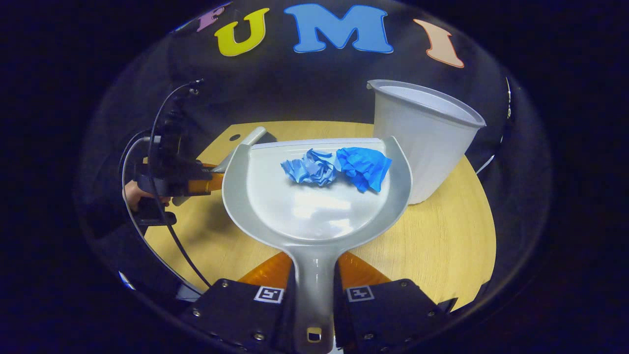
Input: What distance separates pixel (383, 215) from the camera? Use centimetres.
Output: Around 14.2 centimetres.
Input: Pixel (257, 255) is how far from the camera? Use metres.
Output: I'd say 0.290 metres.
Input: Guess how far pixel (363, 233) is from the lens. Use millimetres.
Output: 134 millimetres, roughly.
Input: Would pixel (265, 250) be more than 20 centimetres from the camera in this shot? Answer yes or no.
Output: yes
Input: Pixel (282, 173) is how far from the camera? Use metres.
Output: It's 0.184 metres away.
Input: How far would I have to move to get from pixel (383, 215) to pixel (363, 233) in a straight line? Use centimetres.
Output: Around 2.9 centimetres.
